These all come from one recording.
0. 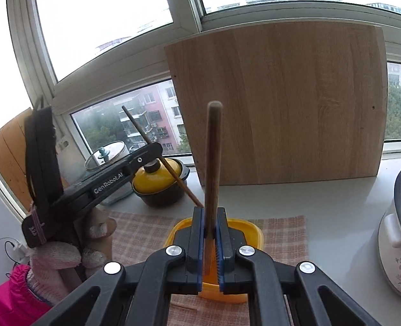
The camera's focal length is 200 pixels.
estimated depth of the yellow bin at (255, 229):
0.27 meters.
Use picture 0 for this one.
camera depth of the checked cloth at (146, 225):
0.52 meters.
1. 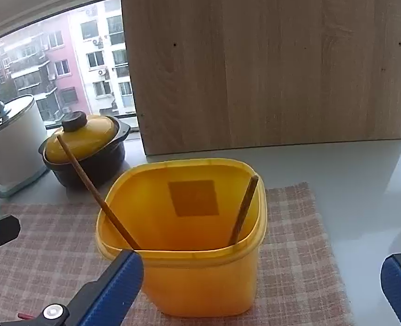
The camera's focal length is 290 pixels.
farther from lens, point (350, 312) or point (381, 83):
Point (381, 83).
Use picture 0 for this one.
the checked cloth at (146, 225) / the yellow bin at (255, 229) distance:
0.35 meters.
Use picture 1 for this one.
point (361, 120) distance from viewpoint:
0.49 meters.
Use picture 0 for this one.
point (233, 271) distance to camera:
0.07 meters.
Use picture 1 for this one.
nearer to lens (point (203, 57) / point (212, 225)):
Point (212, 225).
